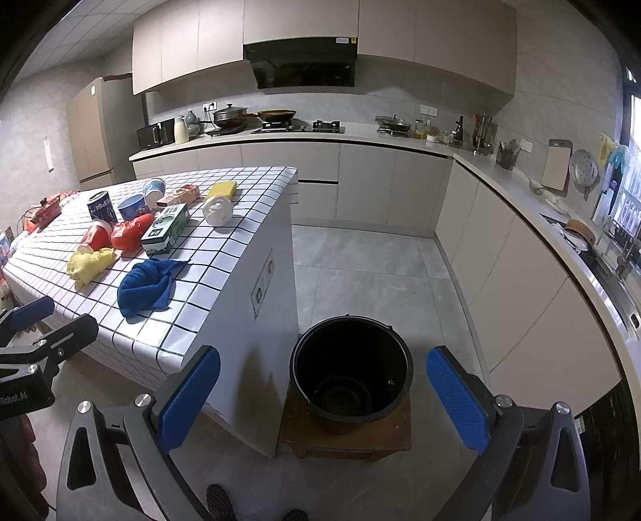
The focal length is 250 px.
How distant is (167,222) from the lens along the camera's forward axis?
38.4 centimetres

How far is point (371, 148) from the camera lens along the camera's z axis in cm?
154.8

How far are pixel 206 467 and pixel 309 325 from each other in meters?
0.91

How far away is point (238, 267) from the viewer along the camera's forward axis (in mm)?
388

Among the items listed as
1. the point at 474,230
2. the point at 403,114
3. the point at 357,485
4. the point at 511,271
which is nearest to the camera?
the point at 357,485

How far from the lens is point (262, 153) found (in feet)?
5.43

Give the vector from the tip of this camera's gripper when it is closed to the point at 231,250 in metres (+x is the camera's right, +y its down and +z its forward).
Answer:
(-0.152, -0.080, 0.255)

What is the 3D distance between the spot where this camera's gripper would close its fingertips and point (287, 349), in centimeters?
90.4

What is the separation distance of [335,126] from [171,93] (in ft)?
6.03

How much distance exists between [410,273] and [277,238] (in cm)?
122.2

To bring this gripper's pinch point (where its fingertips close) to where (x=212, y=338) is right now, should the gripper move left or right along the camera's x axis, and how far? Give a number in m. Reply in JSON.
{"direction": "left", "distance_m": 0.154}

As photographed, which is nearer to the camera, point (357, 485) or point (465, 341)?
point (357, 485)

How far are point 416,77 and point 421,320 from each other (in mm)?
1966

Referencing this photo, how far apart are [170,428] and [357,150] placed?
5.945 feet

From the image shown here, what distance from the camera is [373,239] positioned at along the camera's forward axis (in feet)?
6.39

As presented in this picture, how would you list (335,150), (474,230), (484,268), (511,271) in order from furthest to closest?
(335,150) → (474,230) → (484,268) → (511,271)

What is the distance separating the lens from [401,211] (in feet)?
6.08

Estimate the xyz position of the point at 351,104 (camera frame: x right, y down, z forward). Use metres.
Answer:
(0.248, -1.504, 1.755)

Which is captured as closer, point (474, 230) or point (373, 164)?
point (474, 230)

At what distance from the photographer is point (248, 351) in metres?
0.52

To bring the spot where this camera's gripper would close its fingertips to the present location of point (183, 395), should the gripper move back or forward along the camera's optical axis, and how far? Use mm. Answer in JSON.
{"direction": "back", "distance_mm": 59}

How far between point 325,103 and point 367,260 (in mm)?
1432

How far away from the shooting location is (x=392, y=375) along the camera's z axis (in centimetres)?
51.5

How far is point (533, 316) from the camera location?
70.2 cm

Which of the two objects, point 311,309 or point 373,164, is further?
point 373,164

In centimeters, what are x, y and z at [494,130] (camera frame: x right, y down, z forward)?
(152.8, -131.0, 150.8)

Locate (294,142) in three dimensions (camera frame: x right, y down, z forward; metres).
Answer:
(-0.205, -0.972, 1.578)
